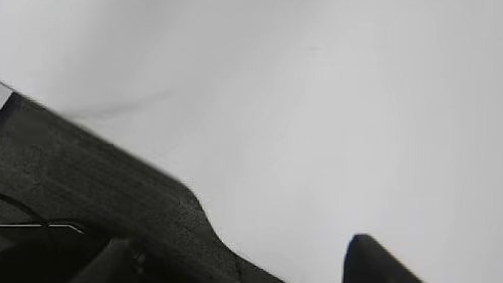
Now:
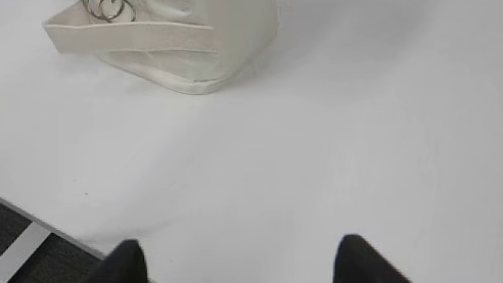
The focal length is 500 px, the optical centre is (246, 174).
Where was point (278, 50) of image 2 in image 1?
out of view
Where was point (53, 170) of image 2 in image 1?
[20, 30]
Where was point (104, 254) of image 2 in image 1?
[90, 134]
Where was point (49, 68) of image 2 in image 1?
out of view
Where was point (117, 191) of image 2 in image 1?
[96, 58]
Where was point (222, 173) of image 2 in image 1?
[215, 36]
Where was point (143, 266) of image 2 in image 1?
on the gripper
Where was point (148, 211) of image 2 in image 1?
[134, 84]
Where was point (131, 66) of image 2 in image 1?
out of view
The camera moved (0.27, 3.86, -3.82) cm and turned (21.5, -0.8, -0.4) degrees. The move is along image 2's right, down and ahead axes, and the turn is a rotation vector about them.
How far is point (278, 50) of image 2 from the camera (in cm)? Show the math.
Same point in image 1: out of view, so can't triangulate
Depth by eye: about 46.9 cm
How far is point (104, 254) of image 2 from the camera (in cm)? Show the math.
Same point in image 1: (90, 134)
Lens distortion: small
Without the rotation = (90, 134) rotated by (-21.5, 0.8, 0.4) degrees = (91, 325)
Disparity in y = 325 - 254 = 71 px
Pixels from centre = 325 - 174 = 151 px
Depth = (focal length * move down - pixels from centre * move ahead) / disparity = (500 * 3.86 - 151 * (-3.82)) / 71 = (1930 - (-576.82)) / 71 = 2506.82 / 71 = 35.3 cm
